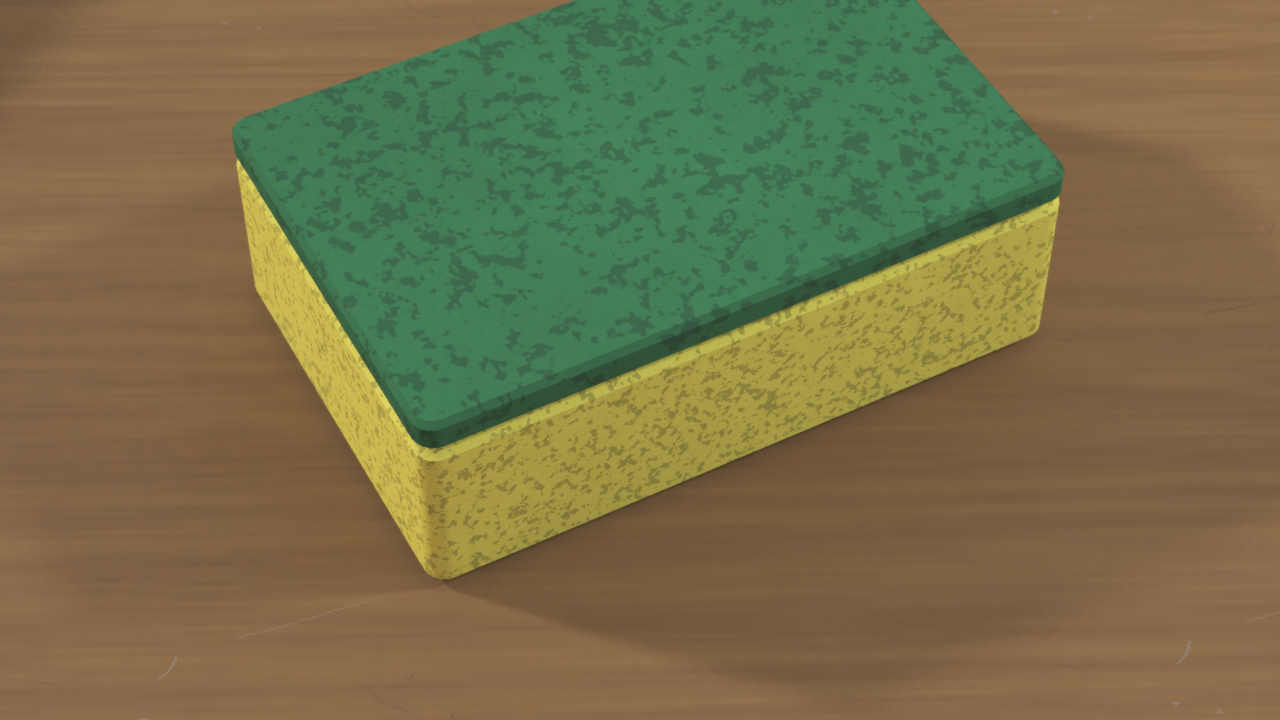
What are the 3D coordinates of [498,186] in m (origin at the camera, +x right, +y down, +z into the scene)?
(-0.022, -0.027, 0.434)

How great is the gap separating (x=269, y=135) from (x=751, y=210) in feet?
0.256

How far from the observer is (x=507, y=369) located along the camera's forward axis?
0.410 m

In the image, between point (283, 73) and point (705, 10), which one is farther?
point (283, 73)

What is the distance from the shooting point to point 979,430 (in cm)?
45.3

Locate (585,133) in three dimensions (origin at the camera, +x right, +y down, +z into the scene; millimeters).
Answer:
(-9, -36, 442)

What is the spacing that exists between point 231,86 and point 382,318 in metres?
0.106

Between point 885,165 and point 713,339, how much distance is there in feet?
0.136

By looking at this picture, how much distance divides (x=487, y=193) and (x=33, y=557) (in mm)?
91

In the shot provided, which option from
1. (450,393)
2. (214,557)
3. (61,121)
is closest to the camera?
(450,393)

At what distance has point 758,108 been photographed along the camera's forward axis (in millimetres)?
446

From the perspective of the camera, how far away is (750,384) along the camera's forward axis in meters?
0.434

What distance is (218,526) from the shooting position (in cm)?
44.0

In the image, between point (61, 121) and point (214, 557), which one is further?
point (61, 121)

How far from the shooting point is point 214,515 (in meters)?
0.441

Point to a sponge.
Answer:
(636, 248)

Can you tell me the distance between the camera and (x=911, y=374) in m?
0.454

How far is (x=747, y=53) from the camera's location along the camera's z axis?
0.454 m
